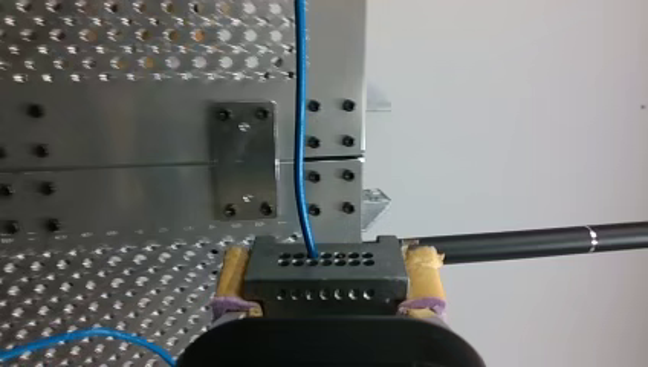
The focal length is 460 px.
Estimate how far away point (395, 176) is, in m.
0.445
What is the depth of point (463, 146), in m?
0.444
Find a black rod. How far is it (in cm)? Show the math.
Location: (480, 248)
Edge pixels: (524, 231), (526, 257)
Size in pixels = sqrt((526 - 524)**2 + (257 - 231)**2) = 26 px
Real size ~ 2.7 cm
Distance = focal length * real size / size in pixels = 460 * 2.7 / 26 = 47.8 cm
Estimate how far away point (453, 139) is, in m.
0.441
